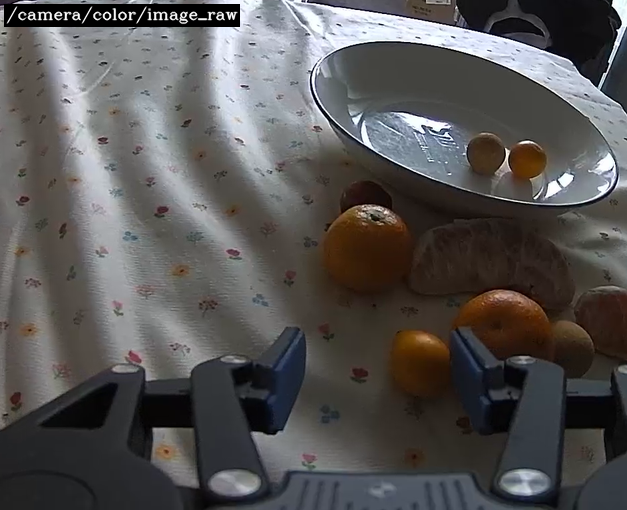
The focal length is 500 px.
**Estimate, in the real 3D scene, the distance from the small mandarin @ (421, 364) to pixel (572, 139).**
about 9 inches

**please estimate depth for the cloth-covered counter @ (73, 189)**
about 9 inches

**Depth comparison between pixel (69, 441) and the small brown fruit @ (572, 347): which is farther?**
the small brown fruit @ (572, 347)

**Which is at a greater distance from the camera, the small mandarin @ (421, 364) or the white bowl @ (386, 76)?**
the white bowl

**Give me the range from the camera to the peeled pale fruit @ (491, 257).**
about 9 inches

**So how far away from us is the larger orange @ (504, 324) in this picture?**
about 7 inches

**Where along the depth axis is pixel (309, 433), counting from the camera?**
about 7 inches

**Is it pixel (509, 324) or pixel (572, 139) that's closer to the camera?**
pixel (509, 324)

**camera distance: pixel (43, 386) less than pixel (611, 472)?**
no

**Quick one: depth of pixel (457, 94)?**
about 14 inches

